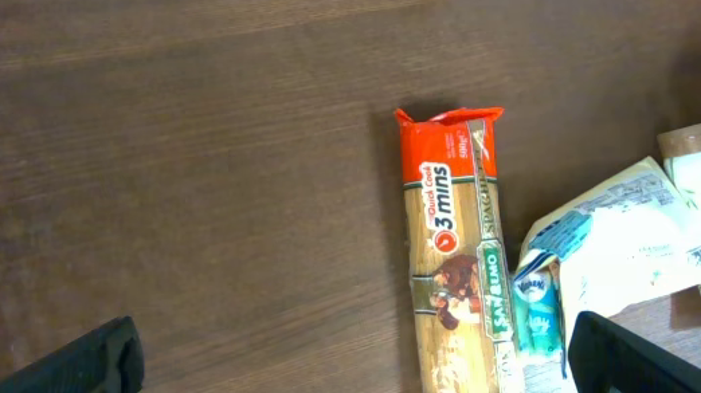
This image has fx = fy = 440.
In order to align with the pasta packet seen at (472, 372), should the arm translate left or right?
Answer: right
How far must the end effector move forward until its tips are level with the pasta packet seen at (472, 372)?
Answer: 173 mm
